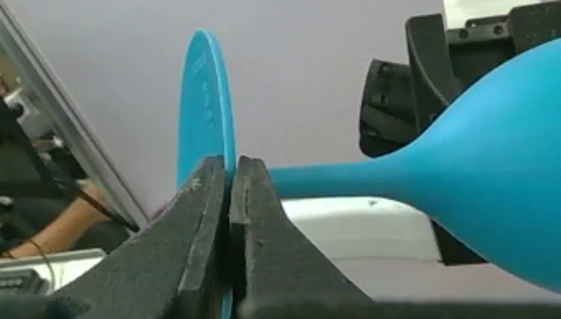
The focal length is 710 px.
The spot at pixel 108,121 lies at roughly 37 in from the camera.
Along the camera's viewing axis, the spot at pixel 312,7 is 33 in out.
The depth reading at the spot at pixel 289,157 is 37 in.
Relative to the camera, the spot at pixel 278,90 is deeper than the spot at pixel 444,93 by 20 in.
